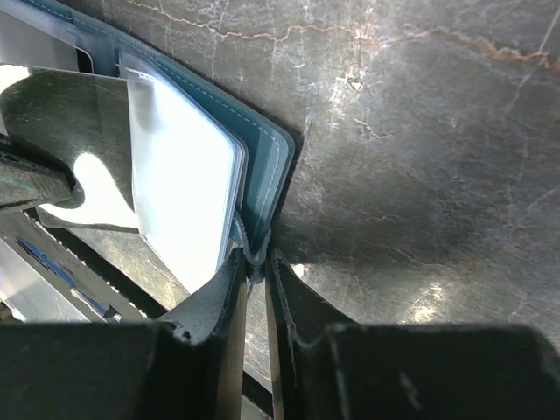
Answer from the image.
What's the depth to the point at [496, 72]? No need to be exact.
Answer: about 78 mm
How far is the point at [256, 154] from me, looking through this camera? No need to be exact.
Answer: about 123 mm
Work out how far the point at [95, 266] is from the point at [229, 79]. No need to be exact.
Answer: about 250 mm
